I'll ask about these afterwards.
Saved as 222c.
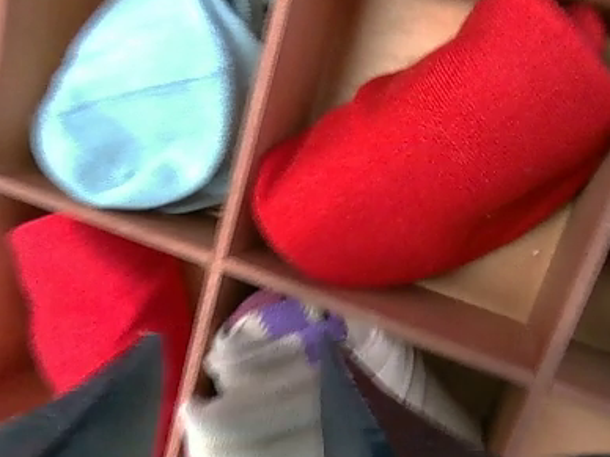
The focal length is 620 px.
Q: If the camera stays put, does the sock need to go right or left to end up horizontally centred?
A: left
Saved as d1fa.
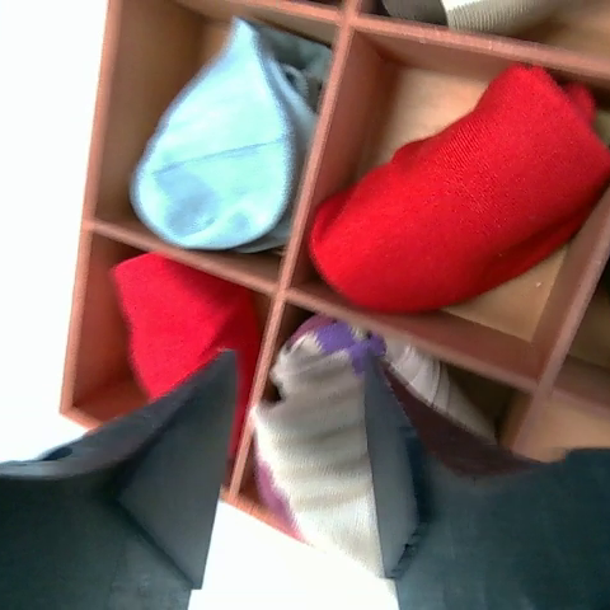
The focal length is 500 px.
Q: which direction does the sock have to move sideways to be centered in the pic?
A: left
